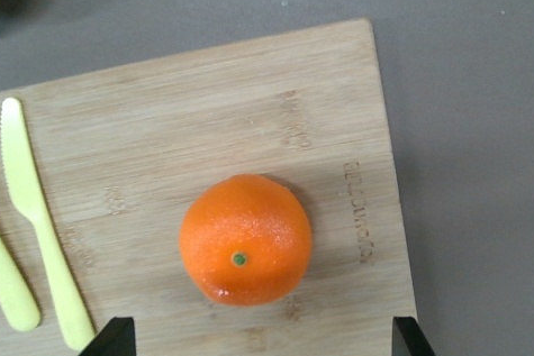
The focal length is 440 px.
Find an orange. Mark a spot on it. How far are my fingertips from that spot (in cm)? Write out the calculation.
Where the fingertips would meet: pixel (265, 326), depth: about 16.4 cm
Orange: pixel (245, 235), depth: about 22.7 cm
Forward = object depth - fingertip depth = 22.7 - 16.4 = 6.3 cm
Right of the fingertips: about -1.4 cm
Down from the fingertips: about -2.4 cm
Total distance = sqrt(forward^2 + right^2 + down^2) = sqrt(6.3^2 + (-1.4)^2 + (-2.4)^2) = 6.9 cm
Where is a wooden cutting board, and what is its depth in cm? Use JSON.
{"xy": [133, 139], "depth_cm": 27.4}
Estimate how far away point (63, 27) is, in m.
0.276
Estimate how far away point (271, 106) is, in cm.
26.9
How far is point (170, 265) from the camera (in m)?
0.289
